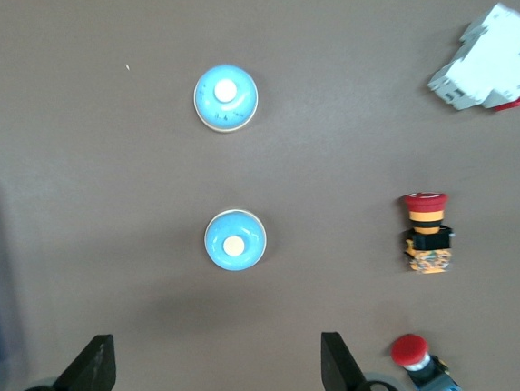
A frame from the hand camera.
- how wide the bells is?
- Approx. 5.9 cm.
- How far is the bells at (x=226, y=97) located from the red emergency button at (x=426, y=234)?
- Approx. 23.1 cm.
